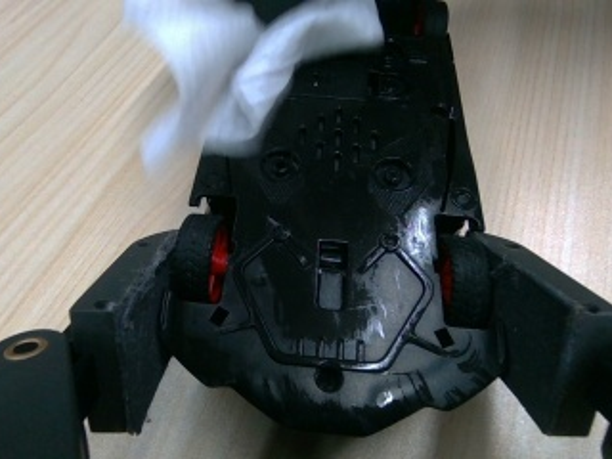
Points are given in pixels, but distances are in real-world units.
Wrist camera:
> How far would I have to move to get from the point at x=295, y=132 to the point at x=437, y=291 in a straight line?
The distance is about 4.6 centimeters.
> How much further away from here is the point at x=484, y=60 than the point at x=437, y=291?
The point at x=484, y=60 is farther by 8.8 centimeters.
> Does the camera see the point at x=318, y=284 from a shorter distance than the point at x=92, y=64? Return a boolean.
true
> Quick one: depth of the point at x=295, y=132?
It's about 9.4 centimeters away.
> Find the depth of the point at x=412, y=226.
Its depth is about 8.6 centimeters.
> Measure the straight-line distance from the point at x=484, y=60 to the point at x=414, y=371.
The distance is about 14.2 centimeters.
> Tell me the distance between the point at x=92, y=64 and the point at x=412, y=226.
I'd say 18.5 centimeters.
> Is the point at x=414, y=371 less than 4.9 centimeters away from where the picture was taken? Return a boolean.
false
